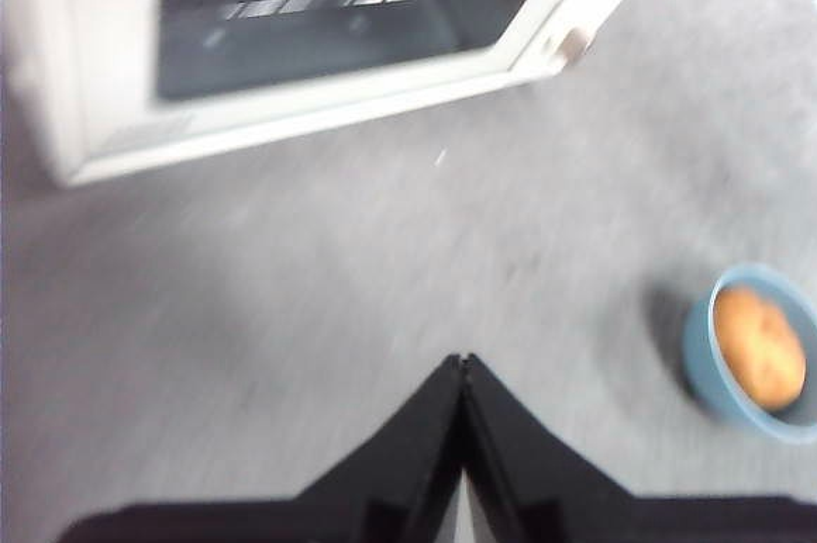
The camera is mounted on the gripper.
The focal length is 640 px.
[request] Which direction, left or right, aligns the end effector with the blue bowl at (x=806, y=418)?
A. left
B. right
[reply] B. right
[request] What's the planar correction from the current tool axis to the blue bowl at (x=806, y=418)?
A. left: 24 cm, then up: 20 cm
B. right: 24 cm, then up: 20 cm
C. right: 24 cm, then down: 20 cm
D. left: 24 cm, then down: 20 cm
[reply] C. right: 24 cm, then down: 20 cm
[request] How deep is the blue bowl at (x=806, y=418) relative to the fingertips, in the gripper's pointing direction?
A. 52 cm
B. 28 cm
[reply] B. 28 cm
